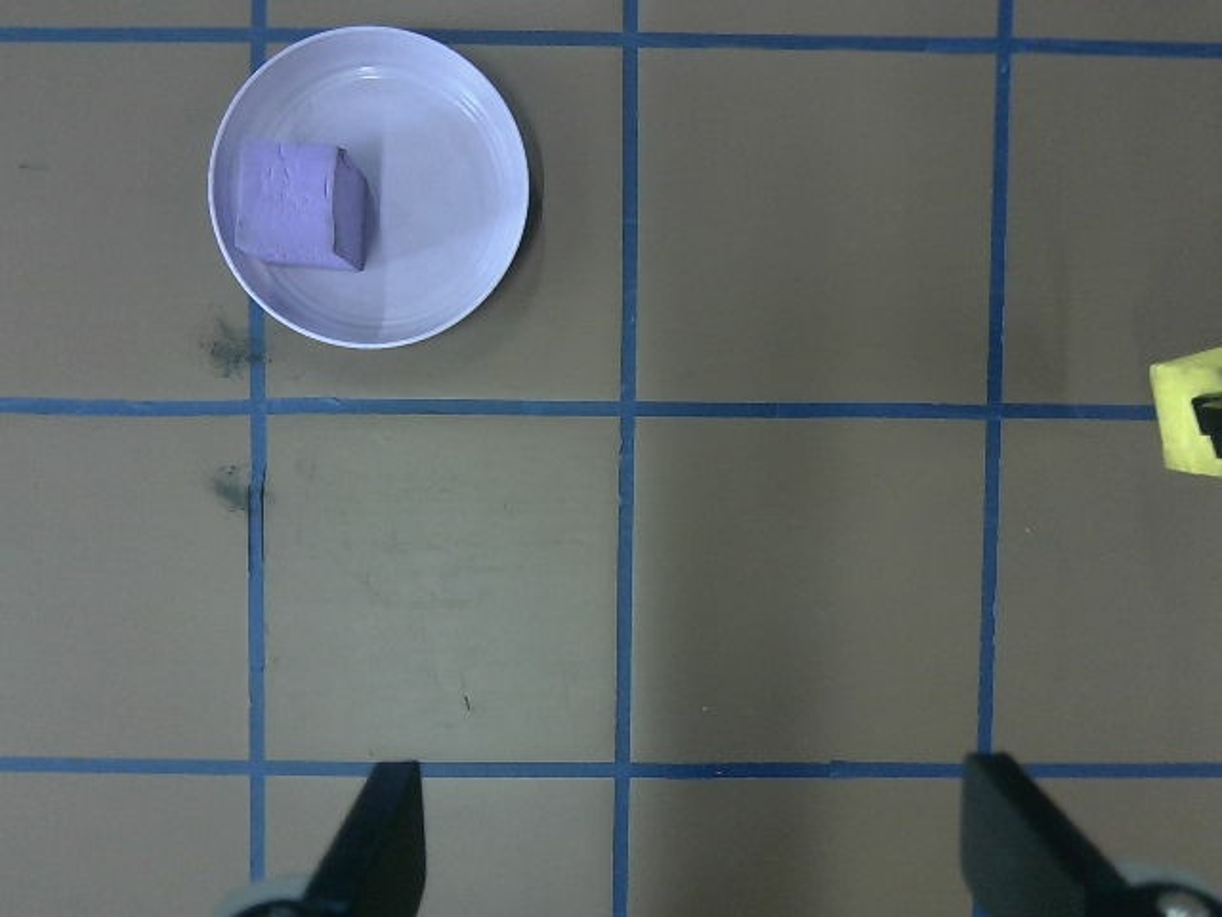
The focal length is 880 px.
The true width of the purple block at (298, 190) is 0.072 meters.
